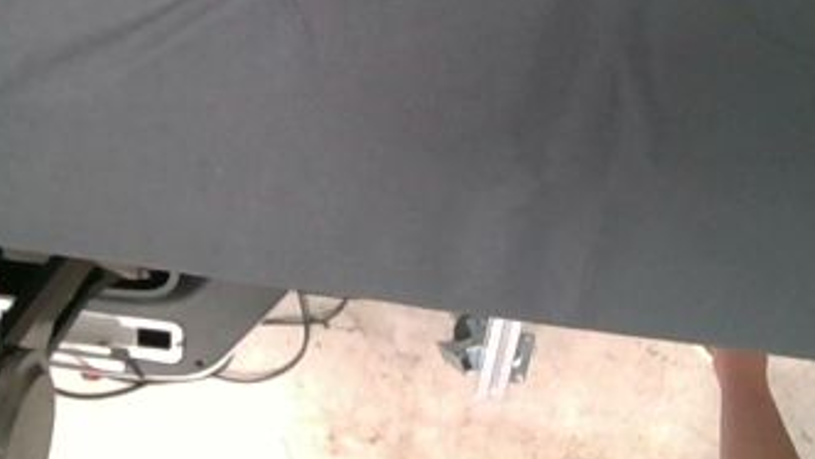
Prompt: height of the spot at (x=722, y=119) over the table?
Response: 0.0 cm

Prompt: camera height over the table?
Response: 21.2 cm

